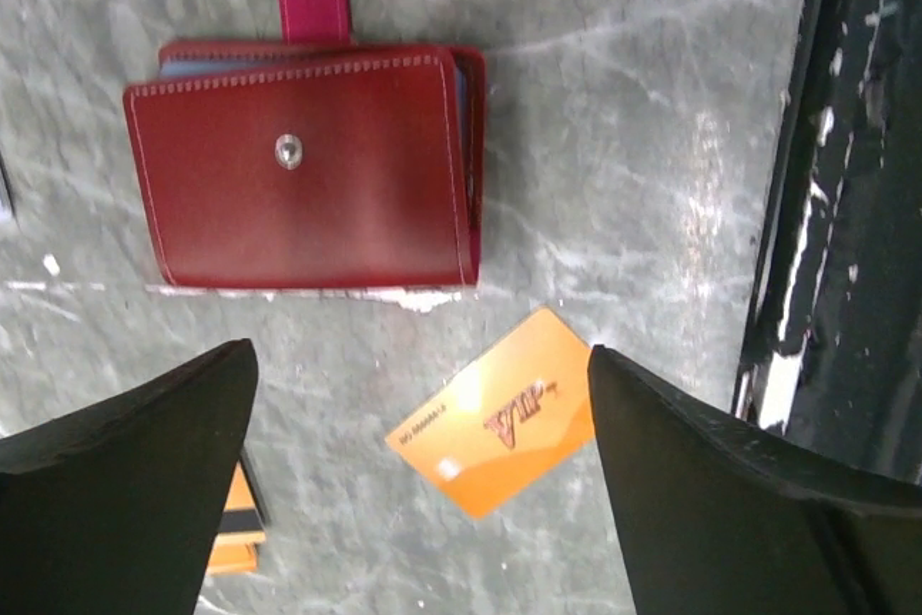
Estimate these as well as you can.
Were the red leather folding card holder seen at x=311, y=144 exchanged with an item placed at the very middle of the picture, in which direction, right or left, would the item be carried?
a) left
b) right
a
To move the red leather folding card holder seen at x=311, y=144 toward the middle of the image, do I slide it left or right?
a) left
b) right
b
